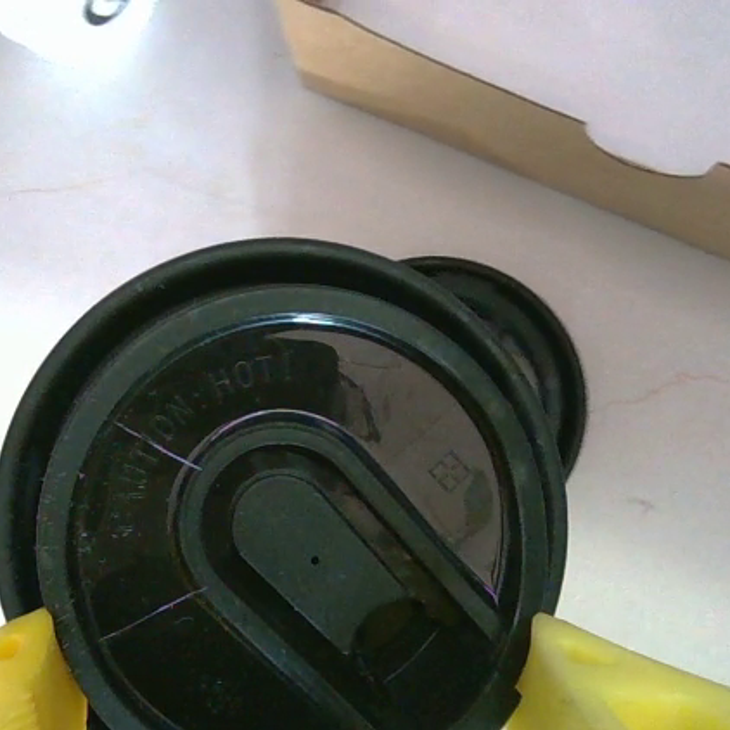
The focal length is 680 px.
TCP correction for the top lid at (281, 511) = 0.2 cm left; 2.0 cm up
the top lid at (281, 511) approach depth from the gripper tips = 0.6 cm
